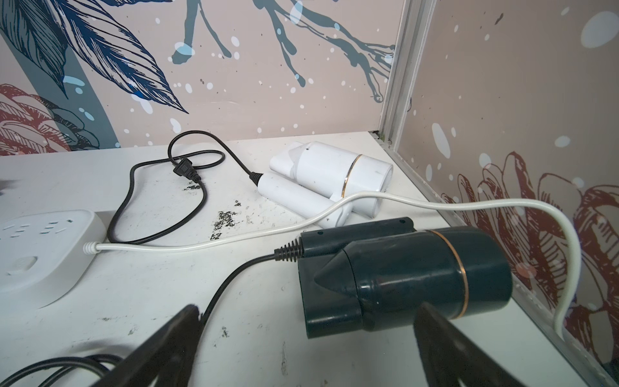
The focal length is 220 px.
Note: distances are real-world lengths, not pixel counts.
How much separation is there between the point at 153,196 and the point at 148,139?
19.9 cm

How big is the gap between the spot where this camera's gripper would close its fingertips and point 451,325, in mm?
54

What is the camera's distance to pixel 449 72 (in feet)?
1.102

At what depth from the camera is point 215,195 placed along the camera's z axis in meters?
0.312

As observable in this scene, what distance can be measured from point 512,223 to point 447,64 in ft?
0.772

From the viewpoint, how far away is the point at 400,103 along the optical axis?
1.496 ft

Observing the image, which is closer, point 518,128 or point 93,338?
point 93,338

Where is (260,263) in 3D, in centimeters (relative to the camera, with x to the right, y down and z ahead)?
(-5.0, 7.2, 23.0)

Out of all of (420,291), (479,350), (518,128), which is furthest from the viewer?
(518,128)

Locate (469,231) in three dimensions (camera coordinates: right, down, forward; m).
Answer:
(0.136, 0.032, 0.182)

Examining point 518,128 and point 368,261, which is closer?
point 368,261

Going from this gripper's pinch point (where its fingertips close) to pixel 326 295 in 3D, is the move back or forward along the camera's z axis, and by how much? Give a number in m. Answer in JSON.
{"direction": "forward", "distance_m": 0.063}

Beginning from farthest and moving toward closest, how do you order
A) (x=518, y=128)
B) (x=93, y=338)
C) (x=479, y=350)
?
(x=518, y=128)
(x=93, y=338)
(x=479, y=350)

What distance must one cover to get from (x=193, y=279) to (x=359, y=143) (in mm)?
358

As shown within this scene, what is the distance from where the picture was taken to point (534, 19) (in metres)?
0.218

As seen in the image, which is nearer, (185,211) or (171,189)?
(185,211)

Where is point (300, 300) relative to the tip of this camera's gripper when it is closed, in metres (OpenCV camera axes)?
(-0.007, 0.045, 0.107)

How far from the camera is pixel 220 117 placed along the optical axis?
1.462 ft

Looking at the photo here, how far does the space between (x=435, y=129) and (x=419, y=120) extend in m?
0.052

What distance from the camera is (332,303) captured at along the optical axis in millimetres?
153

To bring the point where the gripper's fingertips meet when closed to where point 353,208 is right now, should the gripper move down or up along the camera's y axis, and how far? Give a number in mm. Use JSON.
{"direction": "up", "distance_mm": 32}

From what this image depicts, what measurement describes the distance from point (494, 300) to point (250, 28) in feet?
1.532

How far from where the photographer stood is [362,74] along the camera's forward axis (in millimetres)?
446

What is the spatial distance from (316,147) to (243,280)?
172mm

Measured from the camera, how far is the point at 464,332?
18.4 centimetres

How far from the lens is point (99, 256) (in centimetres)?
23.1

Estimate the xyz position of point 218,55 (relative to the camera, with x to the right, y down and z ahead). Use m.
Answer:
(-0.161, -0.227, 0.391)
